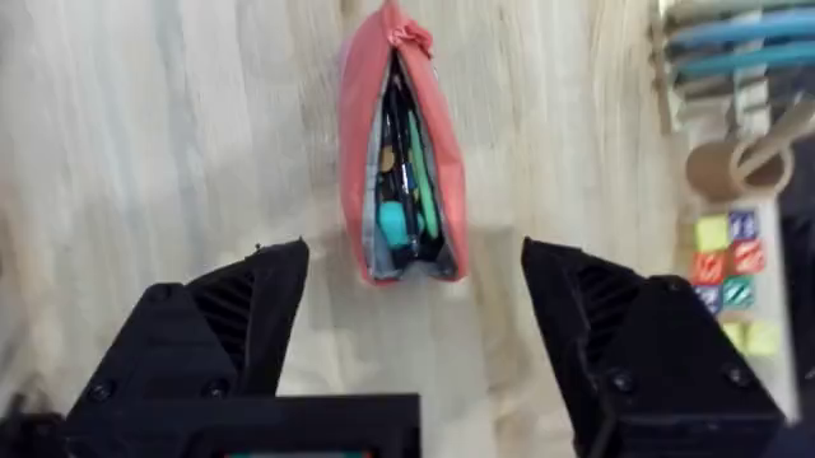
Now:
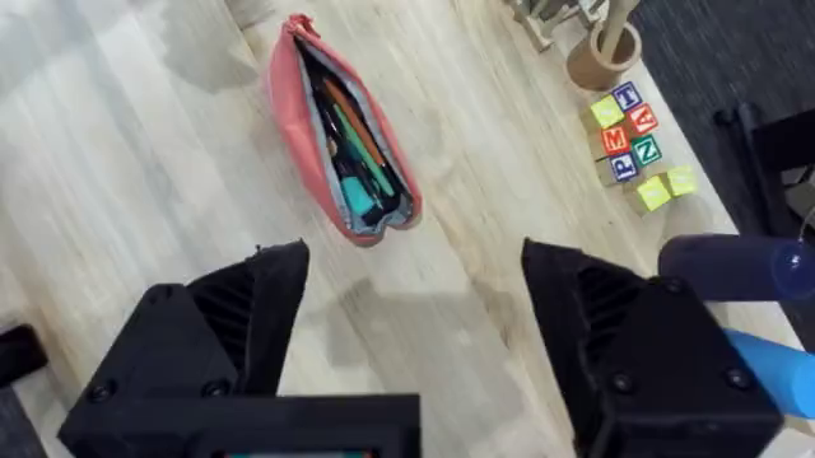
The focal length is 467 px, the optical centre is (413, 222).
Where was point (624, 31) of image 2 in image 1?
[777, 155]
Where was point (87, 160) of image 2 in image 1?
[110, 66]
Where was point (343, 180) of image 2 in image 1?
[383, 203]
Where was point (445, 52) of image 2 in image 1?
[557, 92]
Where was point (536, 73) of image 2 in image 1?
[650, 155]
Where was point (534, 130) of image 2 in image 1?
[619, 219]
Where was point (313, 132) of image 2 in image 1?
[374, 146]
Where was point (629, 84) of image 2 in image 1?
[752, 212]
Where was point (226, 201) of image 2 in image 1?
[248, 171]
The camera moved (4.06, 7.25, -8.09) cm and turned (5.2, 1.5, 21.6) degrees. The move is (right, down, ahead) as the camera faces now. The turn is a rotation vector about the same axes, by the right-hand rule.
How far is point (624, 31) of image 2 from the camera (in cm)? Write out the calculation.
In image 1: (777, 155)
Lens distortion: small
Without the rotation = (777, 155) rotated by (-5.2, -1.5, -21.6) degrees = (711, 76)
Disparity in x = 711 - 624 = 87 px
Pixels from centre = 711 - 413 = 298 px
Depth = (focal length × move right - pixels from centre × move ahead) / disparity = (467 × 4.06 - 298 × (-8.09)) / 87 = (1896.02 - (-2410.82)) / 87 = 4306.84 / 87 = 49.5 cm
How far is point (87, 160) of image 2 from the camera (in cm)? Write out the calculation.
In image 1: (110, 66)
Lens distortion: small
Without the rotation = (110, 66) rotated by (-5.2, -1.5, -21.6) degrees = (68, 232)
Disparity in y = 232 - 160 = 72 px
Pixels from centre = 232 - 222 = 10 px
Depth = (focal length × move down - pixels from centre × move ahead) / disparity = (467 × 7.25 - 10 × (-8.09)) / 72 = (3385.75 - (-80.9)) / 72 = 3466.65 / 72 = 48.1 cm
